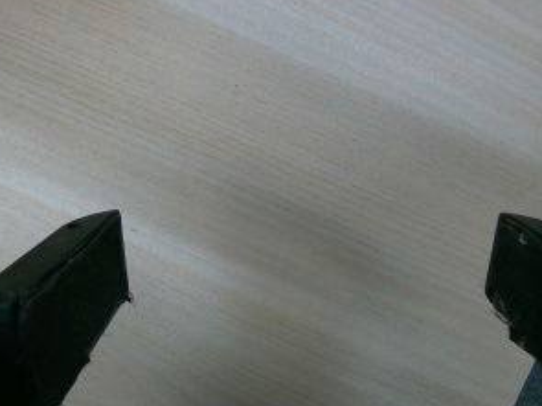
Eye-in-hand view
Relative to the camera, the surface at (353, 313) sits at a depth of 139 mm.
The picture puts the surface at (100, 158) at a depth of 139 mm.
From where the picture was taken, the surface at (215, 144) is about 138 mm away.
